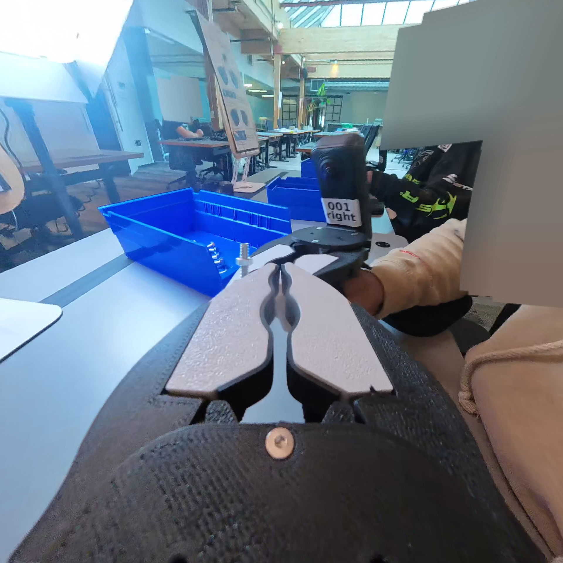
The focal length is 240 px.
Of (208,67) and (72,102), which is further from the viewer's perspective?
(208,67)

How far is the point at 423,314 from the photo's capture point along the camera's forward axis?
33.9 centimetres

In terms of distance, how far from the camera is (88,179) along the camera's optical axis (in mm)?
1710

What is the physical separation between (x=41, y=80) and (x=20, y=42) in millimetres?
51

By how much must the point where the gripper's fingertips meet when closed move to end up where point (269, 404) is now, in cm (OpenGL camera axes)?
(-1.2, -13.5, -9.8)

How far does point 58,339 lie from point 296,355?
37.6cm

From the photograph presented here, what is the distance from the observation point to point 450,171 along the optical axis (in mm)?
725

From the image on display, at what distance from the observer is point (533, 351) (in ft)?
0.636

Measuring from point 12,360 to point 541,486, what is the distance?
1.673 feet

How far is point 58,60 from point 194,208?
0.360 metres

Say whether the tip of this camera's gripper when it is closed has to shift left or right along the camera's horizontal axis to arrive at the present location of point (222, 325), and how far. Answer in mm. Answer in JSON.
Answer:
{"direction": "left", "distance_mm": 21}

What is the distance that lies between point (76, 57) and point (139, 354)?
1.999 ft

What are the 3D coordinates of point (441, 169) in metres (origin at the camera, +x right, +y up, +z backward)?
(0.506, 0.356, -0.748)

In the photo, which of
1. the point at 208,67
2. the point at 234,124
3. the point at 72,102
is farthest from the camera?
the point at 208,67

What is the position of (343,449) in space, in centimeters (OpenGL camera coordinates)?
(1.3, -3.5, -4.9)

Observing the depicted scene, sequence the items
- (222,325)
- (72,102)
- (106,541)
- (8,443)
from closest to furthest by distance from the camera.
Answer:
(106,541), (222,325), (8,443), (72,102)

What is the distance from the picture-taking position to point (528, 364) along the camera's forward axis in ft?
0.650

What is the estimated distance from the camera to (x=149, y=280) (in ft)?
1.392

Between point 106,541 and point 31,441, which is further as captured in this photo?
point 31,441

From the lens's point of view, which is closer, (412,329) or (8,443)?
(8,443)

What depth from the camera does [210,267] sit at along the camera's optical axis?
334 mm

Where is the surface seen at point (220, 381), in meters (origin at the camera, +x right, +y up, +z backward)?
(-0.017, -0.028, -0.066)

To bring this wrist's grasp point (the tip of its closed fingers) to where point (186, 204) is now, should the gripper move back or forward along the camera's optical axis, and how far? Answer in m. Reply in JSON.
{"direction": "forward", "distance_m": 0.436}

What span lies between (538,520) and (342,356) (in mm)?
243

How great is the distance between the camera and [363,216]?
227mm

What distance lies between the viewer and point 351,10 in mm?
4959

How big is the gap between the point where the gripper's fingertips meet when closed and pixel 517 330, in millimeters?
238
